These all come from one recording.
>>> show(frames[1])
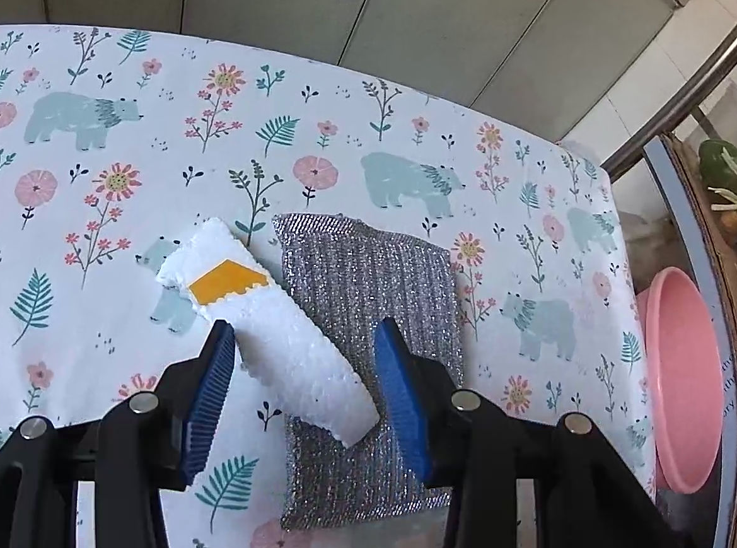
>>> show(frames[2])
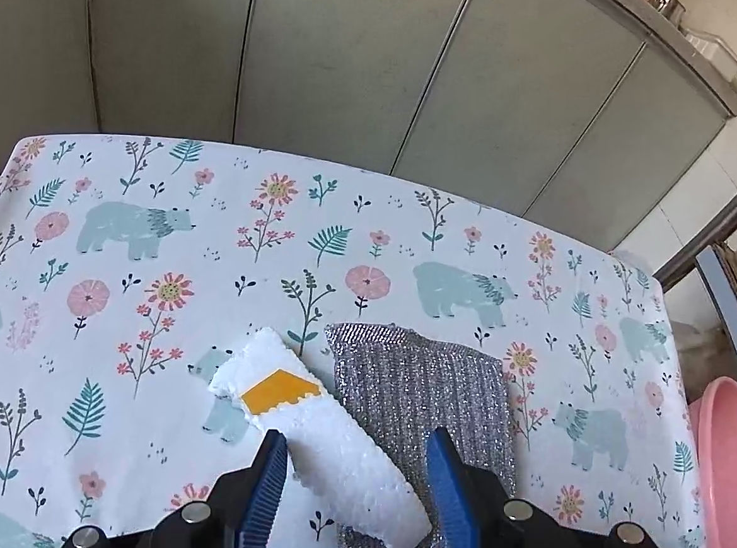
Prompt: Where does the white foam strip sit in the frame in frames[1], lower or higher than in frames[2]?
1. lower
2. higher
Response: 2

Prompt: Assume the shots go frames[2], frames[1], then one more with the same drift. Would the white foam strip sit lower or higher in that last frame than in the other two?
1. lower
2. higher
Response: 2

